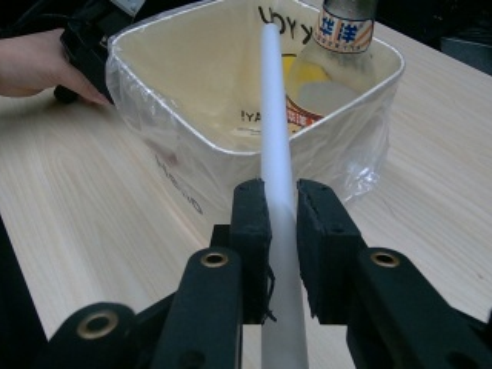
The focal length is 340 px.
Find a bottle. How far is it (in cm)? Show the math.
Pixel: (329, 77)
Edges: (291, 66), (372, 66)
Size in pixels = 372 - 291 = 81 px
Real size ≈ 5.4 cm
Depth = focal length × real size / size in pixels = 340 × 5.4 / 81 = 22.7 cm
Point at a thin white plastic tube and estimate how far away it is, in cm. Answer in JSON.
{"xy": [289, 326], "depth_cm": 8.5}
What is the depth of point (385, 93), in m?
0.205
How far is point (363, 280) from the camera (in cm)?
6.7
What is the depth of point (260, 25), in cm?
30.4
